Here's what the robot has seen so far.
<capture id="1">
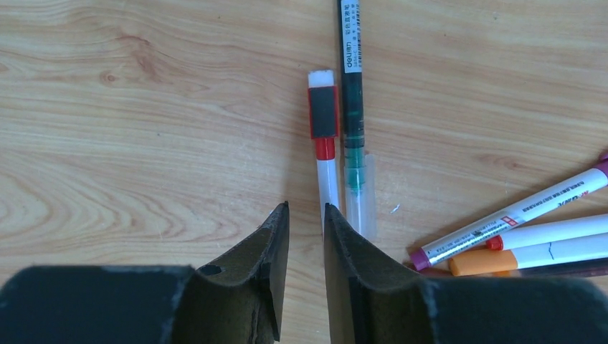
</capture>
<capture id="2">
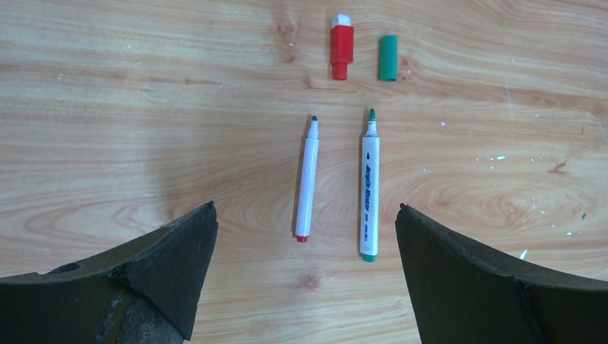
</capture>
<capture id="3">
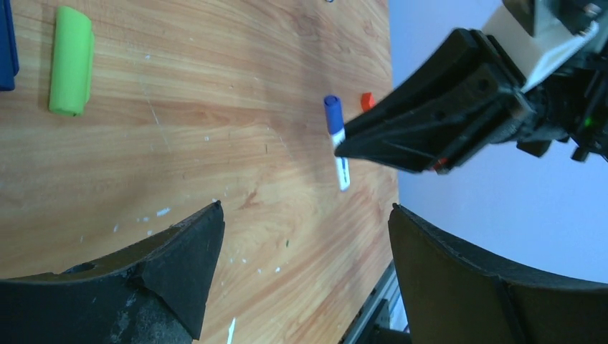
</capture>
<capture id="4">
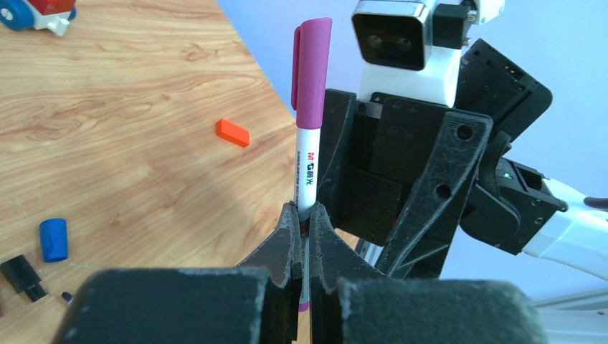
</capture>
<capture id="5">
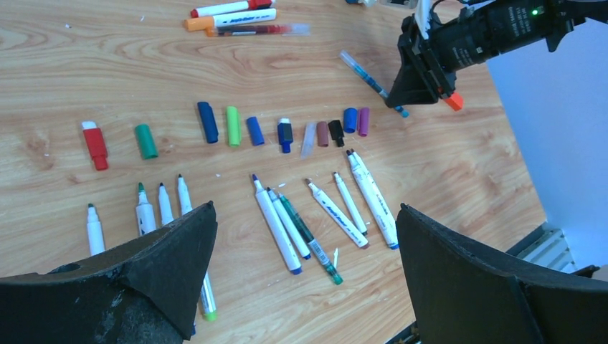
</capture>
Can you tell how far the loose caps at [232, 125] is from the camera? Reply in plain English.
The camera sees the loose caps at [232, 125] at a depth of 31.8 cm.

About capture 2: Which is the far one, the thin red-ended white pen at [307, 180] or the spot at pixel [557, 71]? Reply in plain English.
Of the two, the thin red-ended white pen at [307, 180] and the spot at pixel [557, 71], the farther is the spot at pixel [557, 71].

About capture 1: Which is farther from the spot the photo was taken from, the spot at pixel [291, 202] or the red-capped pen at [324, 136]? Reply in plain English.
Of the spot at pixel [291, 202] and the red-capped pen at [324, 136], the one with the larger depth is the spot at pixel [291, 202].

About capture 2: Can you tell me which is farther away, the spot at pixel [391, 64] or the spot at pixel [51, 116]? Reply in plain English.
Depth comparison of the spot at pixel [391, 64] and the spot at pixel [51, 116]: the farther is the spot at pixel [391, 64].

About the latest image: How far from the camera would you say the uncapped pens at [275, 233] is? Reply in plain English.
The uncapped pens at [275, 233] sits 31.8 cm from the camera.

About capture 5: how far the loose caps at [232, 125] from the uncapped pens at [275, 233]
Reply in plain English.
In the real scene, the loose caps at [232, 125] and the uncapped pens at [275, 233] are separated by 11.9 cm, point to point.

